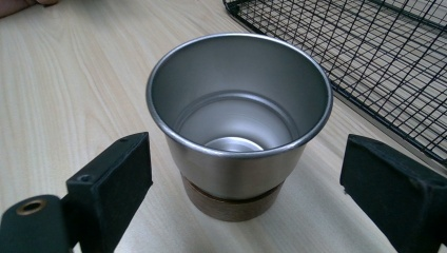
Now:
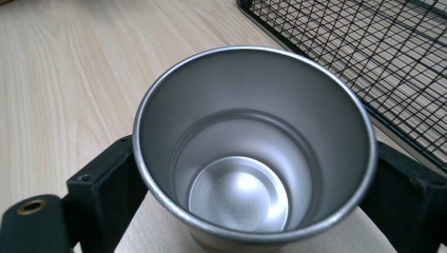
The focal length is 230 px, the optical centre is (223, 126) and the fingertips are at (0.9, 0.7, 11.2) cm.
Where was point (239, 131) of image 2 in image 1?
[230, 112]
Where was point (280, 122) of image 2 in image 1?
[265, 100]
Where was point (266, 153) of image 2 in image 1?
[253, 131]
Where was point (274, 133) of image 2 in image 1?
[260, 110]
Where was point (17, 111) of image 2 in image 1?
[29, 106]
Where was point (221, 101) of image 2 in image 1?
[214, 82]
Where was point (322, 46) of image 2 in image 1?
[320, 55]
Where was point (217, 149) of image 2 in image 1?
[211, 129]
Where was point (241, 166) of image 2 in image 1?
[233, 144]
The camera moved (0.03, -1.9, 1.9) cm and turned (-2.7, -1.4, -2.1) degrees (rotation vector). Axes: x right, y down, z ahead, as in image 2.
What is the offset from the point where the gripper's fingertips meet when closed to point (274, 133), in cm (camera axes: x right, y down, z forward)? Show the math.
Same point in image 1: (260, 110)
Lens distortion: small
Without the rotation = (260, 110) rotated by (2.7, 1.4, 2.1) degrees = (267, 100)
Disparity in y = 100 - 133 = -33 px
Pixels from centre = 100 - 126 = -26 px
Depth = (focal length × move down - pixels from centre × move ahead) / disparity = (230 × (-1.9) - (-26) × 1.9) / (-33) = (-437 - (-49.4)) / (-33) = -387.6 / (-33) = 11.7 cm
Right of the camera = (x - centre x) × depth / focal length = (274 - 223) × 11.7 / 230 = 2.6 cm
Down from the camera = (y - centre y) × depth / focal length = (133 - 126) × 11.7 / 230 = 0.4 cm
Offset = (right, down, depth) - fingertips = (2.6, 0.4, 11.7) - (0.9, 0.7, 11.2) = (1.7, -0.3, 0.5) cm
Between the fingers? maybe
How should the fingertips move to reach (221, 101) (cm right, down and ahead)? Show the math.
Same point in image 1: (214, 82)
Lens distortion: small
Without the rotation = (214, 82) rotated by (2.7, 1.4, 2.1) degrees = (221, 70)
Disparity in y = 70 - 101 = -31 px
Pixels from centre = 70 - 126 = -56 px
Depth = (focal length × move down - pixels from centre × move ahead) / disparity = (230 × (-1.9) - (-56) × 1.9) / (-31) = (-437 - (-106.4)) / (-31) = -330.6 / (-31) = 10.7 cm
Right of the camera = (x - centre x) × depth / focal length = (221 - 223) × 10.7 / 230 = -0.1 cm
Down from the camera = (y - centre y) × depth / focal length = (101 - 126) × 10.7 / 230 = -1.2 cm
Offset = (right, down, depth) - fingertips = (-0.1, -1.2, 10.7) - (0.9, 0.7, 11.2) = (-1.0, -1.9, -0.5) cm
Between the fingers? no
